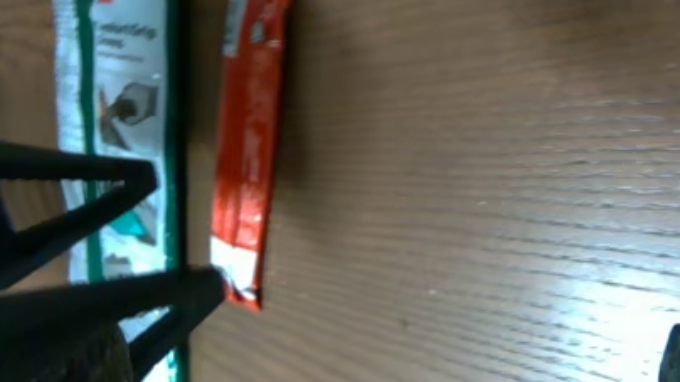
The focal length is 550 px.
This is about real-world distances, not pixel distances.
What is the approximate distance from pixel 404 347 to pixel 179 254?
5.88 inches

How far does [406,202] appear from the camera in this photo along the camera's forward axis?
19.0 centimetres

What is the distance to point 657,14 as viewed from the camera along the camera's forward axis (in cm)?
12.6

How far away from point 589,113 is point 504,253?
0.164ft

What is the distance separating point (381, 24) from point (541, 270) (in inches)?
3.79

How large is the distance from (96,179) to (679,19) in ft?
0.69

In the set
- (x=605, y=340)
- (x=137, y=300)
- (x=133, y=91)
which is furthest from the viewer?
(x=133, y=91)

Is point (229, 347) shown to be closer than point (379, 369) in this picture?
No

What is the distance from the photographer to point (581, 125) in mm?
143

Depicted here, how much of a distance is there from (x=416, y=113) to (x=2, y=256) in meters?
0.17

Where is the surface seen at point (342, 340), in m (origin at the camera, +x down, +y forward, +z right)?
(0.061, 0.225, 0.002)

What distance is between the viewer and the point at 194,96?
27.0 centimetres

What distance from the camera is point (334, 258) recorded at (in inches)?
8.66

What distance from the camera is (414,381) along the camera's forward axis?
0.20 meters

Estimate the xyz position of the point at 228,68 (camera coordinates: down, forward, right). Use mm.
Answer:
(-51, 230, -46)

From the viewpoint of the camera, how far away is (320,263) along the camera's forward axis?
226mm

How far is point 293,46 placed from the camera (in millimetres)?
217

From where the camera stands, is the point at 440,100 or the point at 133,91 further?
the point at 133,91

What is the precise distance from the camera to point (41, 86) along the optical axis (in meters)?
0.40

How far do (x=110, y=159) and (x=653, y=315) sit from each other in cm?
20.4

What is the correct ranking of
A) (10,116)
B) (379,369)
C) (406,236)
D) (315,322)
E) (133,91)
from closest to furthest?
1. (406,236)
2. (379,369)
3. (315,322)
4. (133,91)
5. (10,116)

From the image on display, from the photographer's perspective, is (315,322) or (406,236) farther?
(315,322)

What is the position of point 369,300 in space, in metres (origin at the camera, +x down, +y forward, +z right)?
(0.042, 0.210, 0.012)
